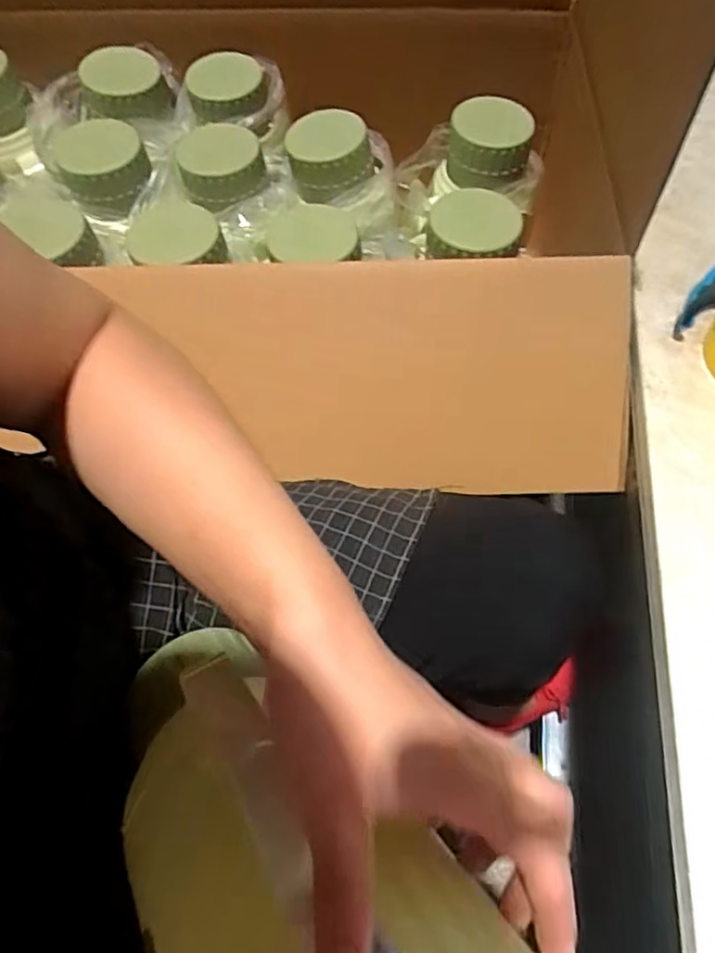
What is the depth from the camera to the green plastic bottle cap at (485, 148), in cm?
70.0
